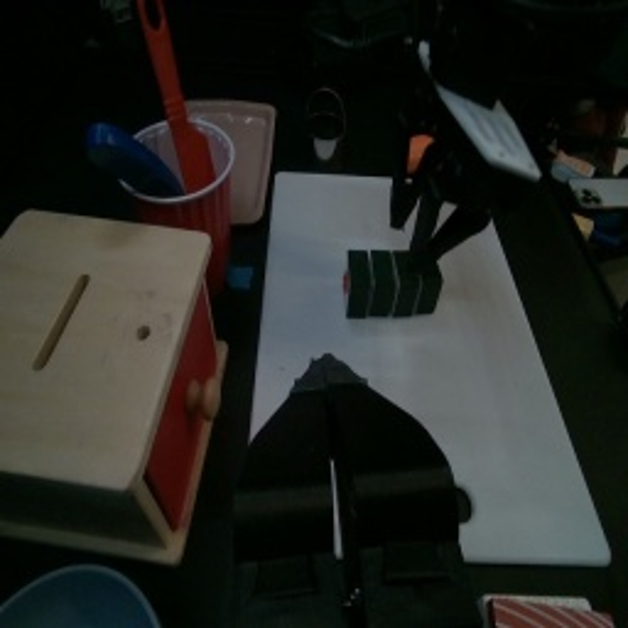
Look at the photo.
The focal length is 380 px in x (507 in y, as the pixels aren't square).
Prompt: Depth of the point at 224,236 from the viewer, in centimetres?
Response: 35.8 centimetres

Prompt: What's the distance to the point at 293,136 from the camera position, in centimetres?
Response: 54.3 centimetres

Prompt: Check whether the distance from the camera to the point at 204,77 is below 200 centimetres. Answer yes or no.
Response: yes

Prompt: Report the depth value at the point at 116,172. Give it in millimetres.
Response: 281 millimetres

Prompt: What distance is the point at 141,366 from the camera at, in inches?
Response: 8.7 inches

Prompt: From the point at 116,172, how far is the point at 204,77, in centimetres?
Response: 40.7 centimetres

